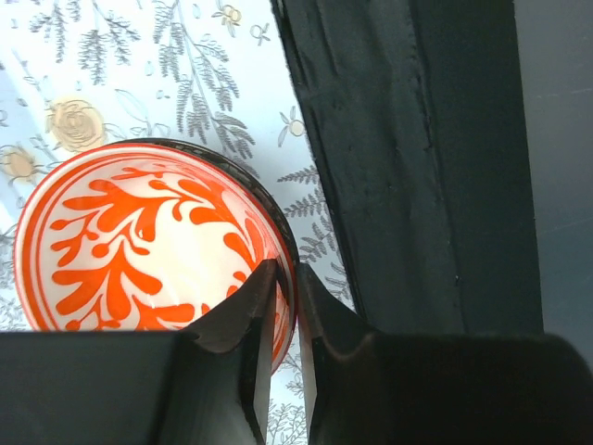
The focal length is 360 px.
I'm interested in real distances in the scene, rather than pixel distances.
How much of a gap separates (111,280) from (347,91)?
0.157 metres

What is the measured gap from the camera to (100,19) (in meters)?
0.175

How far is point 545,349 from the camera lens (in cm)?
3.3

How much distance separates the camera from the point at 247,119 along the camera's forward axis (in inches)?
7.66

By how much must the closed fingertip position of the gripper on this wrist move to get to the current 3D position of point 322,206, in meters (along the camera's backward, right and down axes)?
(-0.062, 0.021, -0.029)

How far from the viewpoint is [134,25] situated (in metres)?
0.177

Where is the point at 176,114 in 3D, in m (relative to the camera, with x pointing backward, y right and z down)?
(-0.191, -0.059, -0.059)

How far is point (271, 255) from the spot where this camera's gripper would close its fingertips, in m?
0.011

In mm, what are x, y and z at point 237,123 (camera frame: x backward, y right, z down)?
(-195, -28, -55)

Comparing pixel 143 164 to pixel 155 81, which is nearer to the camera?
pixel 143 164

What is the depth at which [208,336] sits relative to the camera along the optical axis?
0.074m

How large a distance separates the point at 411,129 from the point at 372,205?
0.048 m

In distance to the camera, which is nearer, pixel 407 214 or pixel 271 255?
pixel 271 255

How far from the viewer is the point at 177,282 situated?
187 mm

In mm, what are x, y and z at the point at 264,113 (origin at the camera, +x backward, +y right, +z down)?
(-194, -13, -60)

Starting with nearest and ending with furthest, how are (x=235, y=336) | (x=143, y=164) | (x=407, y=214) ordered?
1. (x=235, y=336)
2. (x=143, y=164)
3. (x=407, y=214)

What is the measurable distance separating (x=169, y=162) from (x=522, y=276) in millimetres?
229

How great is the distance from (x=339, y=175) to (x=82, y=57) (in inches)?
5.76

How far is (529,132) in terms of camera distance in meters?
0.211

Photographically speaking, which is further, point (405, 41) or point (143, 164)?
point (405, 41)

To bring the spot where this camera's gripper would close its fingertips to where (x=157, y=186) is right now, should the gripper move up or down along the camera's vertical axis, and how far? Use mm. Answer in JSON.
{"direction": "up", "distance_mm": 36}

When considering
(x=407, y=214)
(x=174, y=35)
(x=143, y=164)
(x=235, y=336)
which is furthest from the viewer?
(x=407, y=214)

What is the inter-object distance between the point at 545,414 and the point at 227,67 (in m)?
0.192

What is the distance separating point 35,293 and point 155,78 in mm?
116

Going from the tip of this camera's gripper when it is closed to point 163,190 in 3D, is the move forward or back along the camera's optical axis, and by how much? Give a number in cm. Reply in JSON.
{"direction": "forward", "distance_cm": 2.0}

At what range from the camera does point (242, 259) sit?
18.0cm

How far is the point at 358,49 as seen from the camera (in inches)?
7.48
